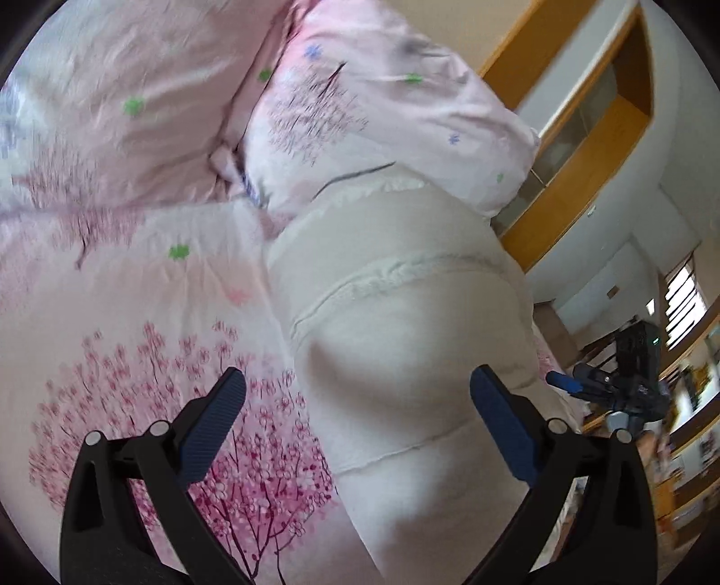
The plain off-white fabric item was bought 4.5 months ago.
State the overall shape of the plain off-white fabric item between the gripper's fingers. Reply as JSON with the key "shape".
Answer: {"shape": "elongated with a rounded top end"}
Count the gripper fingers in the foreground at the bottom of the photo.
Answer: Two fingers
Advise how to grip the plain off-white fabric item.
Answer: Pinch a fold gently and lift slowly
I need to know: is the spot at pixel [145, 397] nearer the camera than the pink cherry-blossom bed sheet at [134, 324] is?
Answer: Yes.
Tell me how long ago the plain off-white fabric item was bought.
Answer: 4.5 months ago
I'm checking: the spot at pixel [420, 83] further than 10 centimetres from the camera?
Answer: Yes.
